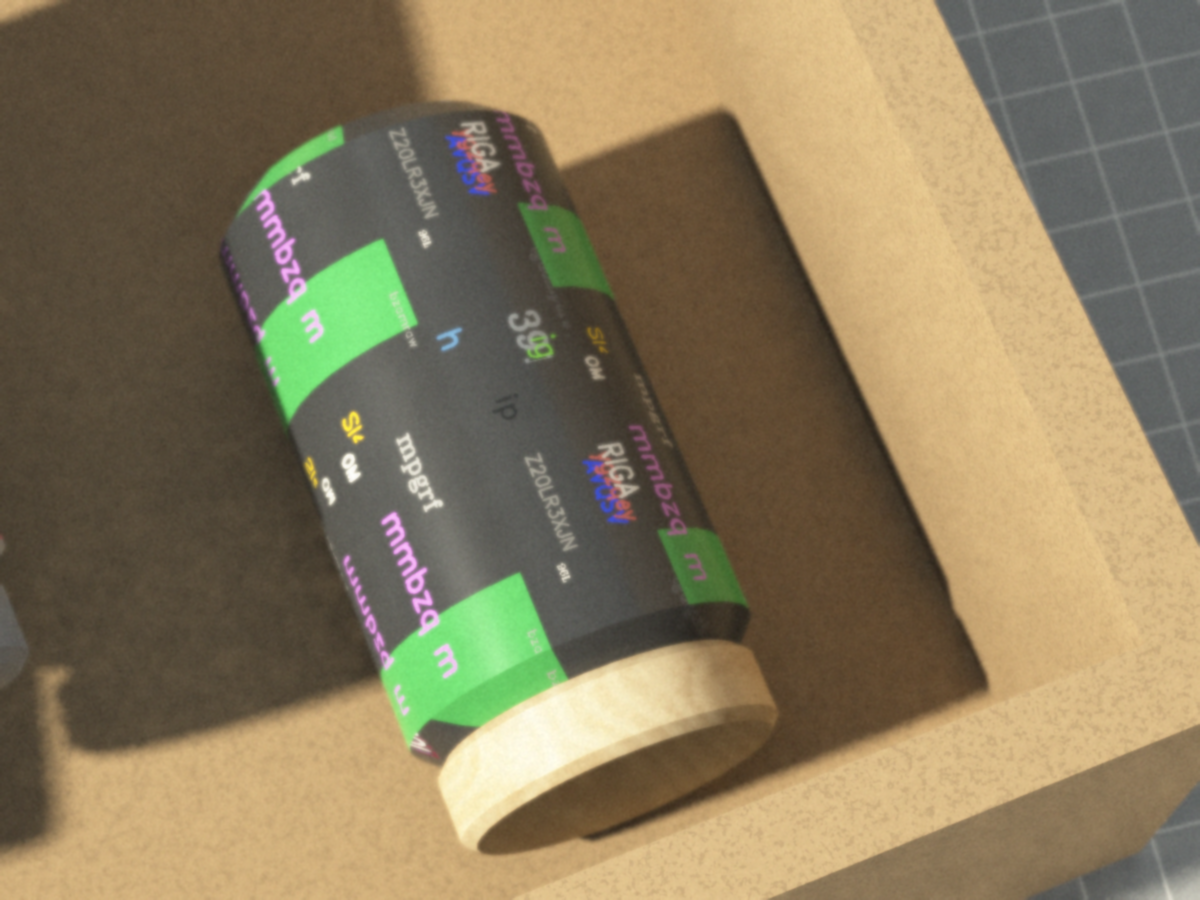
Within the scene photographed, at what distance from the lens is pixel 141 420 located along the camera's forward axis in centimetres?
57.6

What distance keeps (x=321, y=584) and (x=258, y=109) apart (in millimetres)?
98

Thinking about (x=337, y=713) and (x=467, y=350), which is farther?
(x=337, y=713)

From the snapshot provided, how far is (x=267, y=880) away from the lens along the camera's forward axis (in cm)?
54.8

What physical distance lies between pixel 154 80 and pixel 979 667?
0.650 feet

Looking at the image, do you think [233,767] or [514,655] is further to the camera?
[233,767]

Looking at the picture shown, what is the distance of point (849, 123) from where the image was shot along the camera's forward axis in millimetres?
497

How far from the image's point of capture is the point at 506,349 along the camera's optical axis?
0.513 metres

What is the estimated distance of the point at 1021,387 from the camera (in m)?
0.453

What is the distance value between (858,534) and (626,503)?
0.244 feet

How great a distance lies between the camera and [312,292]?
523mm

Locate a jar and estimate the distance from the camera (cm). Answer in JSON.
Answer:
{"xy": [494, 474], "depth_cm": 50.5}

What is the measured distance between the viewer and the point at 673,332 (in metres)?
0.581

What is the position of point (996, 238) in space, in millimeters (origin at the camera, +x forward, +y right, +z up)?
(460, 60, 32)

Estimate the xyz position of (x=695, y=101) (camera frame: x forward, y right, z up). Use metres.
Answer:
(0.596, 0.019, 0.068)

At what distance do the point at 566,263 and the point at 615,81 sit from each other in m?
0.080

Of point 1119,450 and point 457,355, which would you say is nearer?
point 1119,450

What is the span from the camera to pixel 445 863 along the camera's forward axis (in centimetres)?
54.9
